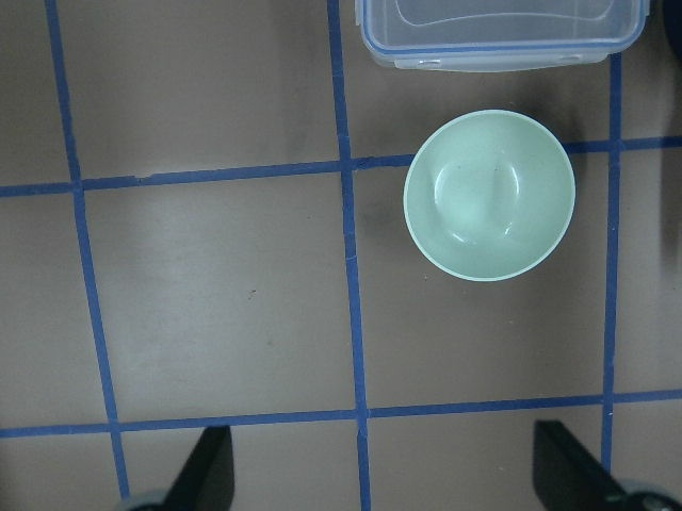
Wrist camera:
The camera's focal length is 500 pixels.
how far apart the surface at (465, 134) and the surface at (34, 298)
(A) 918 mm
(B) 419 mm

B

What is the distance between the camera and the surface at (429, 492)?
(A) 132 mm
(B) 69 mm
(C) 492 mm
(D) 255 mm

C

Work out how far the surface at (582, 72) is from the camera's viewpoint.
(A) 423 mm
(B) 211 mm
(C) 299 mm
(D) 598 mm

A

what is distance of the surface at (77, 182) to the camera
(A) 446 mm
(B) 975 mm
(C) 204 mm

A

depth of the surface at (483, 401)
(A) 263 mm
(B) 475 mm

B

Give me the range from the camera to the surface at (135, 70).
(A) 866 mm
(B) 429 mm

B

